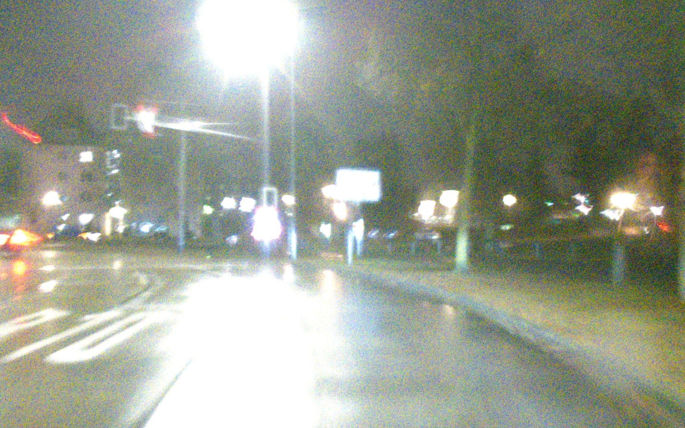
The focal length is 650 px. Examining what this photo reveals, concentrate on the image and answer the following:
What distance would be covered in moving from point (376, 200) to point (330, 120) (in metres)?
3.39

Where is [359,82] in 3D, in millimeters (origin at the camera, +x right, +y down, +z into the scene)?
(509, -3784, 19681)

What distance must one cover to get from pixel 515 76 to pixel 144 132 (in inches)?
653

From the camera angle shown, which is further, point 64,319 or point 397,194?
point 397,194

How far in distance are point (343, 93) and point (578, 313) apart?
1453cm

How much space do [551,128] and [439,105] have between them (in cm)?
330

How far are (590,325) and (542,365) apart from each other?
8.73 ft

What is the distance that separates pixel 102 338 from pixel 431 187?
57.5ft

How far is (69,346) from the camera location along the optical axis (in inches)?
323

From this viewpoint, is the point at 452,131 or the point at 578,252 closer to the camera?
the point at 452,131

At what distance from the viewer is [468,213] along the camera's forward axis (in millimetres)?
19649

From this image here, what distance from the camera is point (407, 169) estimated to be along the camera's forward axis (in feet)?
81.1

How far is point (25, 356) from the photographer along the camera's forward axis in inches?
297

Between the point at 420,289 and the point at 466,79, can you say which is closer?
the point at 420,289

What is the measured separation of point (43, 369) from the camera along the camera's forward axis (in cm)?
700

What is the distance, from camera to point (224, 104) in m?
47.7

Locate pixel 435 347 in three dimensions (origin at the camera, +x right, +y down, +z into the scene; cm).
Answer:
(117, 161, 823)

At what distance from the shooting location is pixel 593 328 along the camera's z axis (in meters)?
9.30

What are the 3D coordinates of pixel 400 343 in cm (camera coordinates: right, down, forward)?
(76, 163, 857)

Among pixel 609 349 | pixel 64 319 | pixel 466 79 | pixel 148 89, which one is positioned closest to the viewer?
pixel 609 349

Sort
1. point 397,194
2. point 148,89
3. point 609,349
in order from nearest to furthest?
1. point 609,349
2. point 397,194
3. point 148,89

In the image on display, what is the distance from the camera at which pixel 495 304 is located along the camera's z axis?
472 inches

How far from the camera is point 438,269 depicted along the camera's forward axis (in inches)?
894
